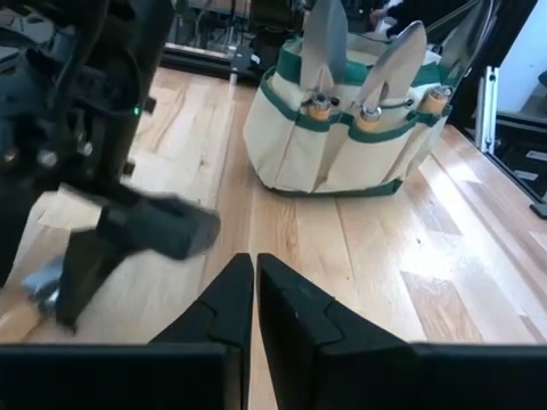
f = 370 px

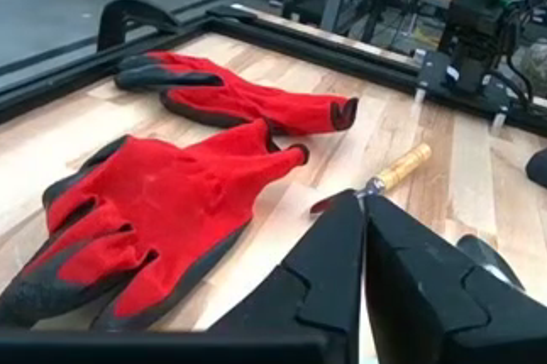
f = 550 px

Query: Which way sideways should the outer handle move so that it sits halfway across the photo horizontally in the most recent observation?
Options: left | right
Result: left
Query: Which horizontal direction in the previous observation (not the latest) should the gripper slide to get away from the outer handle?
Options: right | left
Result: right
